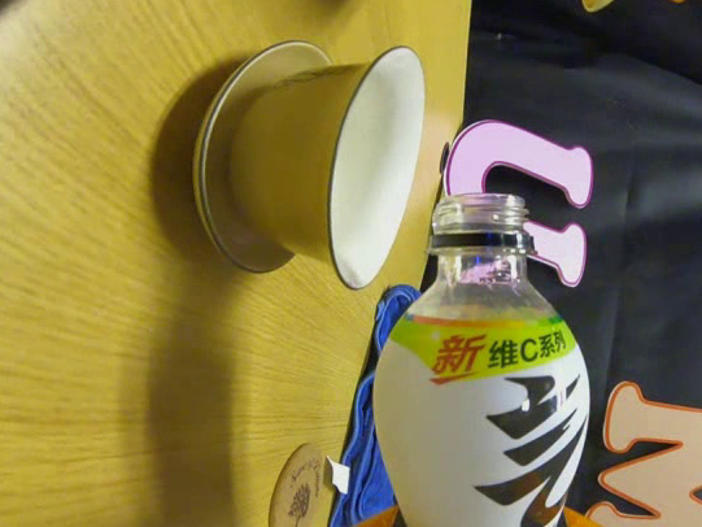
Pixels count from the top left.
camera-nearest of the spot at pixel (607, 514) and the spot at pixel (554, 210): spot at pixel (607, 514)
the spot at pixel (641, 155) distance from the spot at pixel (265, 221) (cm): 76.2
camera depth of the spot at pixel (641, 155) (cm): 59.2
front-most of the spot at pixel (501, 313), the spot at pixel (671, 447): spot at pixel (501, 313)
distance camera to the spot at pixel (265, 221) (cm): 8.3
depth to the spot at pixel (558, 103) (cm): 66.9
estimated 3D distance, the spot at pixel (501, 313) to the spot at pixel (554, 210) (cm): 61.9
